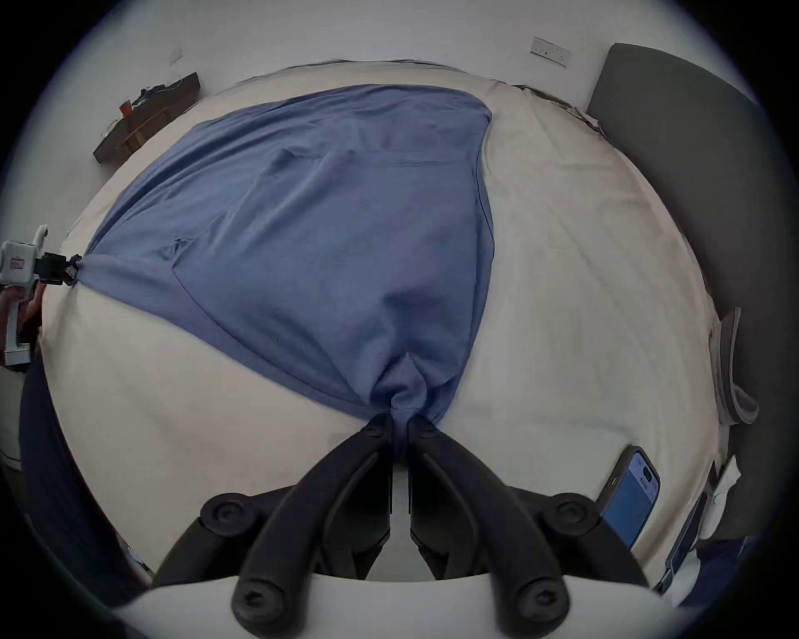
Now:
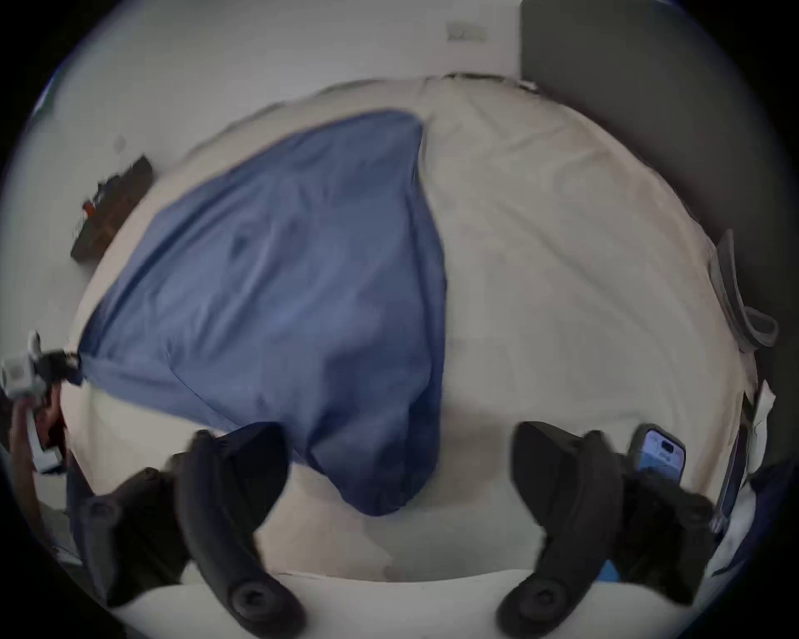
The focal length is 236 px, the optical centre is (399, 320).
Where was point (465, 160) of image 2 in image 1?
[524, 162]
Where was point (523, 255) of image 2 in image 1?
[561, 258]
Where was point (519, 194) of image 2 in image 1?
[567, 207]
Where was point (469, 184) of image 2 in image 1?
[525, 183]
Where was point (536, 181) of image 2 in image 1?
[582, 203]
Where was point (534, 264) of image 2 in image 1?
[568, 269]
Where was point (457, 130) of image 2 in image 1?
[521, 134]
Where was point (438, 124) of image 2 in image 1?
[503, 123]
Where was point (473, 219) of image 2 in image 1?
[524, 212]
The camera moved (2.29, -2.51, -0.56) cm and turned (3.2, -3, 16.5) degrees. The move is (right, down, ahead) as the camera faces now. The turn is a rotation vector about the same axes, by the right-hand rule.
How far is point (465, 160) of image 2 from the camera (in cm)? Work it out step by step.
Match in image 1: (524, 162)
Lens distortion: too large to triangulate
Depth by eye ~ 20.0 cm
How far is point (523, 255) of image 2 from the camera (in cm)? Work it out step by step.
Match in image 1: (561, 258)
Lens distortion: too large to triangulate
Depth by eye ~ 14.5 cm
